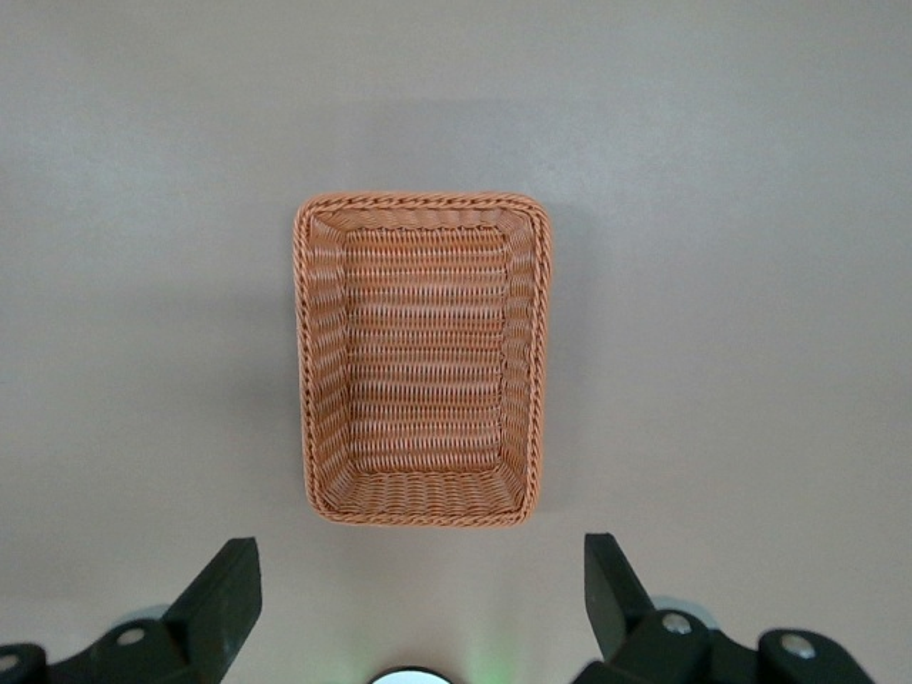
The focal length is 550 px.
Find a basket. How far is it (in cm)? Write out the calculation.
Position in the image: (422, 356)
Edge pixels: (422, 195), (422, 525)
Size in the image = 525 - 195 = 330 px
Real size: about 33.3 cm
Distance = focal length * real size / size in the image = 550 * 33.3 / 330 = 55.5 cm
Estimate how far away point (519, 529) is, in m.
0.642
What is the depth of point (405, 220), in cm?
55.8
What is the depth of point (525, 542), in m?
0.646
